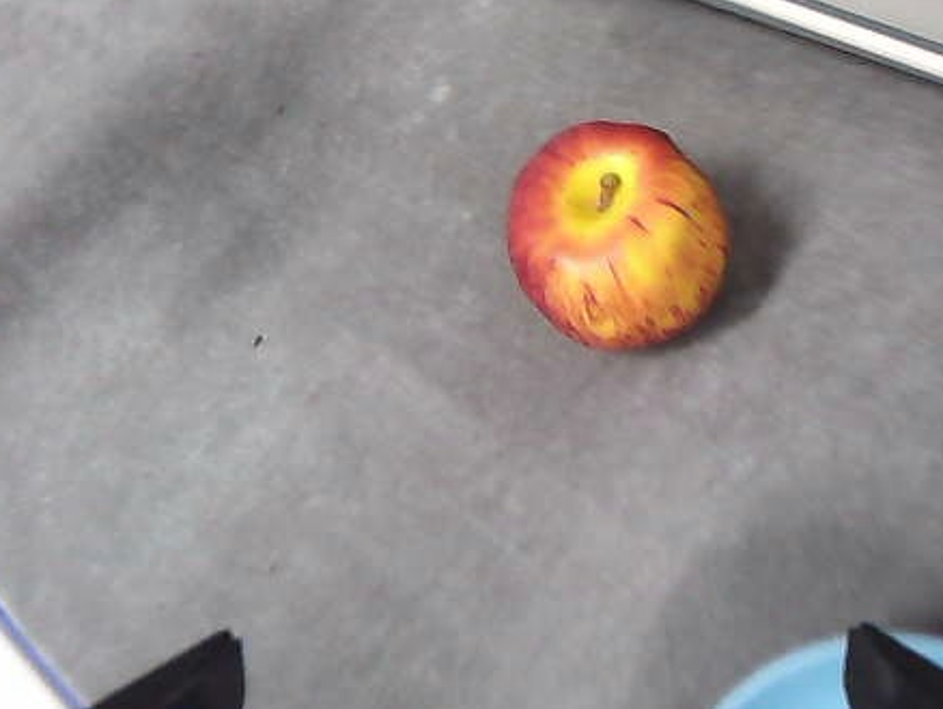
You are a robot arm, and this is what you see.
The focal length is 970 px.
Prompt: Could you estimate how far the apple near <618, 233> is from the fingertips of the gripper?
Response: 20.8 centimetres

